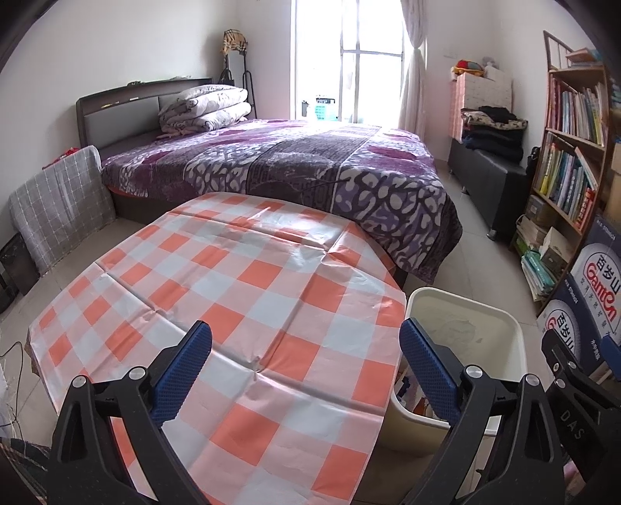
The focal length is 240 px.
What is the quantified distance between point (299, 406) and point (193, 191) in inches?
30.12

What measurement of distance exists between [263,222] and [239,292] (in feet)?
0.639

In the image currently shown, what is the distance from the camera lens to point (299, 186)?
606 mm

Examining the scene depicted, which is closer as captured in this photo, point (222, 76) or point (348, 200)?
point (348, 200)

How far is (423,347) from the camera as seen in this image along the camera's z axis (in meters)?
0.083

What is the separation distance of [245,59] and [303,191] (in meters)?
2.755

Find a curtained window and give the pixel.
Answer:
(348, 57)

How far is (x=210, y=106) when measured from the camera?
144.9 cm

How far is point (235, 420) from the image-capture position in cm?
20.0

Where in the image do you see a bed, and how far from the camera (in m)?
(280, 163), 0.626 m

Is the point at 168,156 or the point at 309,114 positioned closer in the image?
the point at 168,156

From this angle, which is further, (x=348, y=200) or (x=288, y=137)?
(x=288, y=137)

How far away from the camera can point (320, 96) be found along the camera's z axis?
2333mm

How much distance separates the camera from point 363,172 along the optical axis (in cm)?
55.9

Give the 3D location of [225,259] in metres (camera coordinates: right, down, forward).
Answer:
(-0.145, 0.003, 0.417)

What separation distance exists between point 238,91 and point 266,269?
2013 millimetres

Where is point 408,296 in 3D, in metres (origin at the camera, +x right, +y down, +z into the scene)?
(0.326, 0.124, 0.706)

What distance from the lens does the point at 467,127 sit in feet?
4.104

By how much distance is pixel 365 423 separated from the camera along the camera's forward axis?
198 mm

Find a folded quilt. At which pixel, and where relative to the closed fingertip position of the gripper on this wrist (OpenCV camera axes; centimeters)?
(206, 107), offset (-74.3, -115.0, 128.8)
